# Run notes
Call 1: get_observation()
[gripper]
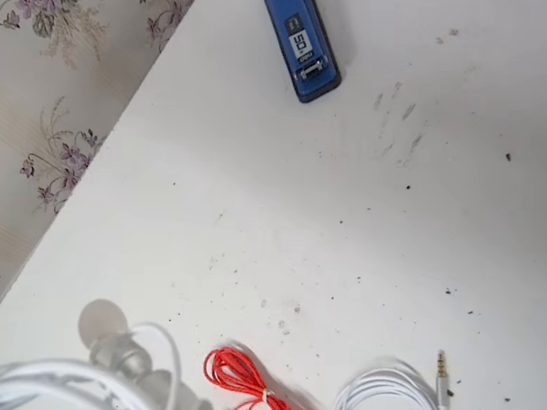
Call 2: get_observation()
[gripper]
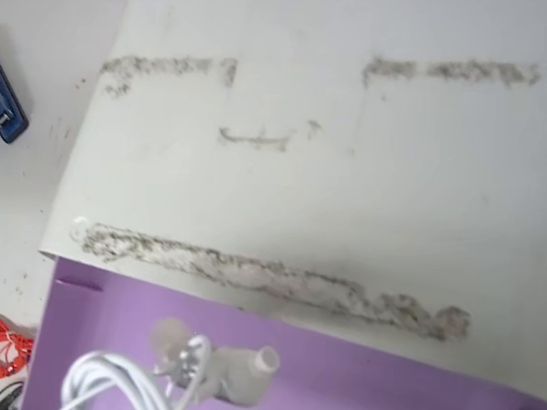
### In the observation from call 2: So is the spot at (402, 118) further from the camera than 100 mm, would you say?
Yes.

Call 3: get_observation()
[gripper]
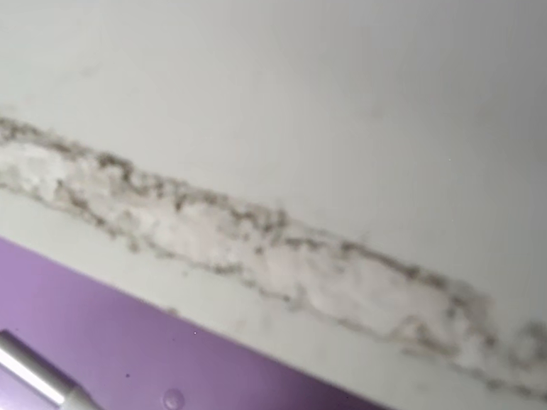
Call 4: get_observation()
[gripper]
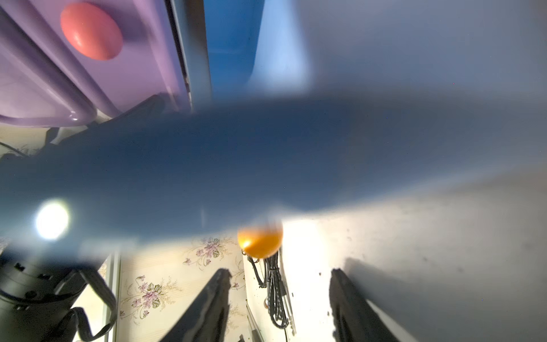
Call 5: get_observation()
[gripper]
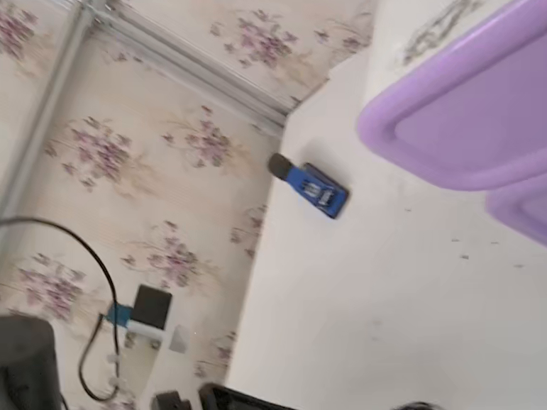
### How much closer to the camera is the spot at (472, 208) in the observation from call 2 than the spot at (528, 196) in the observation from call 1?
190 mm.

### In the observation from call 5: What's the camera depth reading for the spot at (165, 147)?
824 mm.

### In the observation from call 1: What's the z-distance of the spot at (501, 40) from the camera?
397 mm.

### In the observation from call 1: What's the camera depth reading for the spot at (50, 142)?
536 mm.

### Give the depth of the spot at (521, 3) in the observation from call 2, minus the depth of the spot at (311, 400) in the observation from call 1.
-153 mm.

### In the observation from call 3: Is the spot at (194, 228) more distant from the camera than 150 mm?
No.

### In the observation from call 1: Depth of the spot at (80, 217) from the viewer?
482 mm.

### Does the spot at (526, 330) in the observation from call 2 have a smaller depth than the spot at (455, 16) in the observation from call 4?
No.

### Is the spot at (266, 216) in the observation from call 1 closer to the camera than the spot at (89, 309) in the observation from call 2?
No.

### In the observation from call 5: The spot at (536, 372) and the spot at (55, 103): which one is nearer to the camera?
The spot at (536, 372).

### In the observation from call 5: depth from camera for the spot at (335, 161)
685 mm.

